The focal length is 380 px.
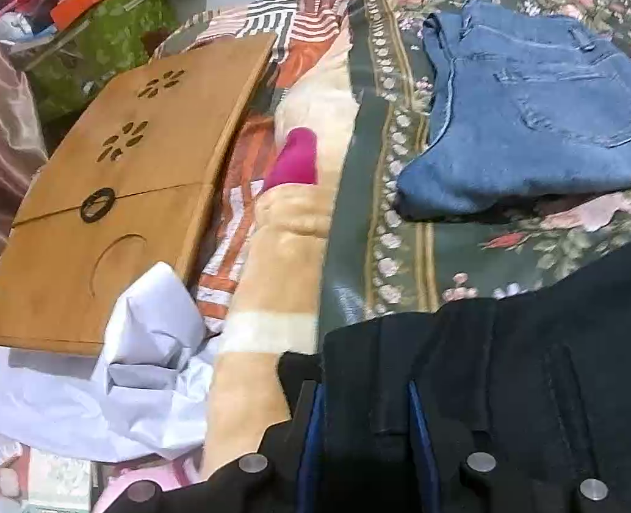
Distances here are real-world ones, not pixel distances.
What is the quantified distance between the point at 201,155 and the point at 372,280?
0.831ft

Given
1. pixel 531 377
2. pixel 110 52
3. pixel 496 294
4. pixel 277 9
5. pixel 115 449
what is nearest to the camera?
pixel 531 377

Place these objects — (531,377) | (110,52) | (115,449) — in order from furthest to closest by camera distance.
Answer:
(110,52) > (115,449) > (531,377)

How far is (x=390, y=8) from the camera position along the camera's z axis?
413mm

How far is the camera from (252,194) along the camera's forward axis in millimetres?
362

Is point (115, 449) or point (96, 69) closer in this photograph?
point (115, 449)

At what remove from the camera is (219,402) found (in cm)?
14.8

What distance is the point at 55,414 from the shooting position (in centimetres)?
32.7

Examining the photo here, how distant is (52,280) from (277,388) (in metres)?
0.307

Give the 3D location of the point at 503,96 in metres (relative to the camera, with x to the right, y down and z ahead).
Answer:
(0.145, -0.134, 0.257)

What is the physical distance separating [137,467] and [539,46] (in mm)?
567

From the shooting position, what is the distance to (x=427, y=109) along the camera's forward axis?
0.306 metres

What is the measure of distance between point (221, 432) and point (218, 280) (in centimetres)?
18.9

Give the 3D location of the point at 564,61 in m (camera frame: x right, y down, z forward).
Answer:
(0.232, -0.201, 0.271)

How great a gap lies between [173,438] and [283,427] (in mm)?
176

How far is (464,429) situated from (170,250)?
26.7 centimetres

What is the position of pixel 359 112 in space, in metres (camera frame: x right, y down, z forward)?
(0.031, -0.111, 0.271)

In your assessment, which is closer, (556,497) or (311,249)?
(556,497)

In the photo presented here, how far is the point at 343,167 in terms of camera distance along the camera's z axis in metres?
0.236

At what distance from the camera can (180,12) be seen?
121.5cm

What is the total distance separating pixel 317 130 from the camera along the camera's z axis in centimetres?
26.8

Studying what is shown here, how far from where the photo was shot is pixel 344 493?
3.67 inches

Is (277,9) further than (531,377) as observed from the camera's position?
Yes
